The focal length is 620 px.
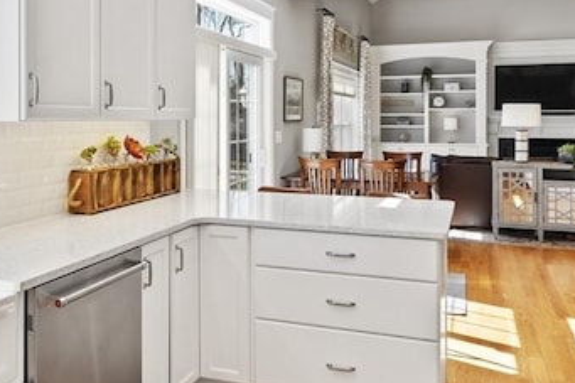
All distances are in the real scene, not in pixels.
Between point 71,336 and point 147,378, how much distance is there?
0.56 metres

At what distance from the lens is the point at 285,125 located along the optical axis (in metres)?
6.33

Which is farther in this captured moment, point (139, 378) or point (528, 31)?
point (528, 31)

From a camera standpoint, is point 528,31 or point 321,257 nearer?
point 321,257

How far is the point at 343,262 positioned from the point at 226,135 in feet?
8.03

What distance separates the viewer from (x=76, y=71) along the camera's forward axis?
7.70 feet

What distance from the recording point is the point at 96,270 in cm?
202

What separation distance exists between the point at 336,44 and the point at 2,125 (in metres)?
5.99

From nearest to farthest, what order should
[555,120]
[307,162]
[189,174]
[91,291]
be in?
[91,291]
[189,174]
[307,162]
[555,120]

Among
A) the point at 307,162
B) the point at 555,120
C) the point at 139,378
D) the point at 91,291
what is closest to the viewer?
the point at 91,291

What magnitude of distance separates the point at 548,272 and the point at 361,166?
5.84 ft

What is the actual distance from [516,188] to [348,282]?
457cm

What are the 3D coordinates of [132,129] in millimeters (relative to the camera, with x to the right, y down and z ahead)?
(-855, -343, 3331)

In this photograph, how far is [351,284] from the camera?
257cm

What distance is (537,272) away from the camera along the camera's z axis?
5352mm

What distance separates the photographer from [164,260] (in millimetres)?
2449

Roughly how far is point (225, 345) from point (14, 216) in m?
1.06

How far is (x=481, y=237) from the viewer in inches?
266

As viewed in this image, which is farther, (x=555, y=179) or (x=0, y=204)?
(x=555, y=179)

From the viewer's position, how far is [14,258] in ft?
6.36

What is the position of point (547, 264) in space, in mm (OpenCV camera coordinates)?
(2258, 615, 5670)

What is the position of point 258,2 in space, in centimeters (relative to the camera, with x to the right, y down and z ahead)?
(-26, -169, 539)

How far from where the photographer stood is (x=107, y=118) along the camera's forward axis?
2.57 metres
